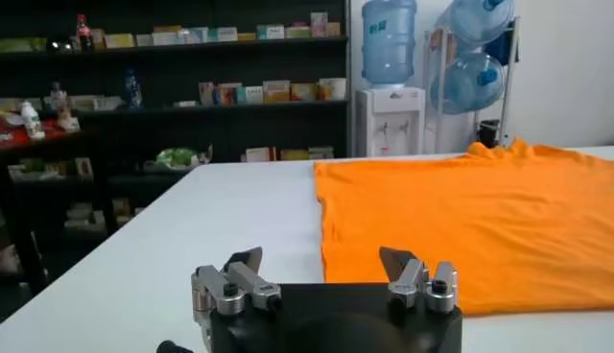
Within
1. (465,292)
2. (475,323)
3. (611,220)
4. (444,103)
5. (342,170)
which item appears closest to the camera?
(475,323)

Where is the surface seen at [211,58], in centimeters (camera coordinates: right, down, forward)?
(-55.1, -70.5, 181.5)

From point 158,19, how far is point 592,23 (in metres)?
2.418

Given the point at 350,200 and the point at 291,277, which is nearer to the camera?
the point at 291,277

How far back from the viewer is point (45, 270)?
173.5cm

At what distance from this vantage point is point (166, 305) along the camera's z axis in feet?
0.905

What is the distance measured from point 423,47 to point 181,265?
70.95 inches

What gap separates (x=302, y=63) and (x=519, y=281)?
1.734 metres

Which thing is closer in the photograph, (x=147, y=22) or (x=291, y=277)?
(x=291, y=277)

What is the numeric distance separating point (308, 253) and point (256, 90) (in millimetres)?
1564

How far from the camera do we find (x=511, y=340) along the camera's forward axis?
8.72 inches

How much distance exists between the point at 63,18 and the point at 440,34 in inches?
79.83

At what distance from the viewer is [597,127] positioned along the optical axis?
193.2 centimetres

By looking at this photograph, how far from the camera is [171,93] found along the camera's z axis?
187.9cm

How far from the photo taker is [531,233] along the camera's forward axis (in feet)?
1.169

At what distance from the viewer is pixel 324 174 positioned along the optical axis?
587 millimetres

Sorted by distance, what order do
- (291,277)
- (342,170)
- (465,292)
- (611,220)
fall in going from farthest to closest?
(342,170)
(611,220)
(291,277)
(465,292)

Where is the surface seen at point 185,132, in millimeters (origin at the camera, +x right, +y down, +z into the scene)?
(-739, -296, 1918)

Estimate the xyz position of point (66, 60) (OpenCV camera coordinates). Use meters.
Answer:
(-1.399, -0.701, 1.821)

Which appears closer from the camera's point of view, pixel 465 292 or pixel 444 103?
pixel 465 292

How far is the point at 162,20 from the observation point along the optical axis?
1755 mm

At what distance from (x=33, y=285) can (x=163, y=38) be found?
4.166 feet

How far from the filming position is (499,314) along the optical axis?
0.245 meters
